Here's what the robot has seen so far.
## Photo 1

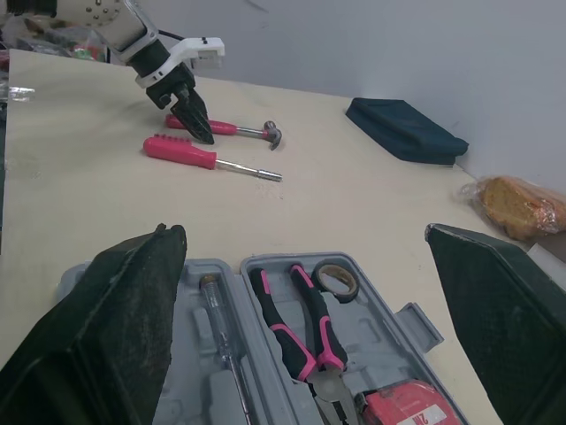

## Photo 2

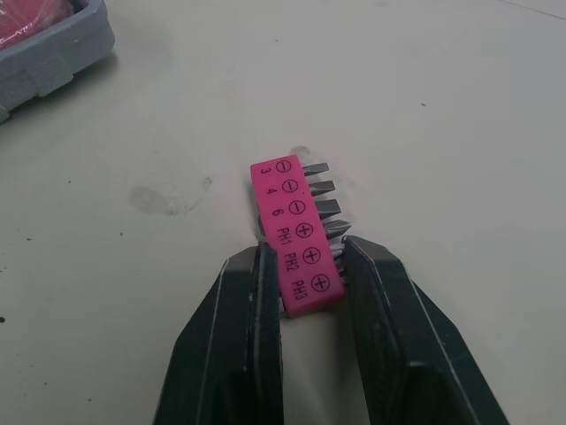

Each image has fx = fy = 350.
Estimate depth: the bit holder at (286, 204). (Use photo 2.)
It's 10.0 centimetres away.

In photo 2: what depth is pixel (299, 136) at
Roughly 12.6 centimetres from the viewpoint.

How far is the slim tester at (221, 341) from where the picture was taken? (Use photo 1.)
Approximately 24.0 centimetres.

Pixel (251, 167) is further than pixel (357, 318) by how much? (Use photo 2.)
I'd say 2.5 centimetres.

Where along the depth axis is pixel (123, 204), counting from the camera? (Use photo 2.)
The depth is 11.1 centimetres.

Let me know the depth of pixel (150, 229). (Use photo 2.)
Pixel (150, 229) sits about 10.7 centimetres away.

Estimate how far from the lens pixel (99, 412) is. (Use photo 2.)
8.0 centimetres or so.

